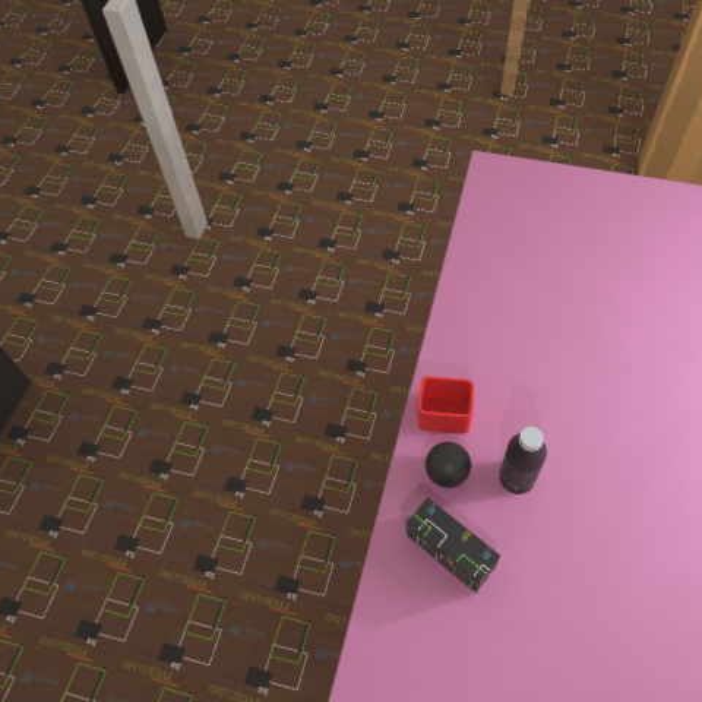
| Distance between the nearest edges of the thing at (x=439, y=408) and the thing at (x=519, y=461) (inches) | 2.9 |
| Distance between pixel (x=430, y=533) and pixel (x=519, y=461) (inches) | 6.0 |
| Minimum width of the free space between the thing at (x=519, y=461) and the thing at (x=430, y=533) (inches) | 4.1 |
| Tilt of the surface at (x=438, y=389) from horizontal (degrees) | 88 |
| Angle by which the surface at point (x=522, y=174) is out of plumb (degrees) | 90 |
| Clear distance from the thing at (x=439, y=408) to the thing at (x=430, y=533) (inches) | 5.1 |
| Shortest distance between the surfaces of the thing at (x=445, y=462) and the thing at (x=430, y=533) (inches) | 1.4 |
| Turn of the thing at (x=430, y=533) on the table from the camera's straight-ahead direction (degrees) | 43 |
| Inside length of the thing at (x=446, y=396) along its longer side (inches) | 2.9 |
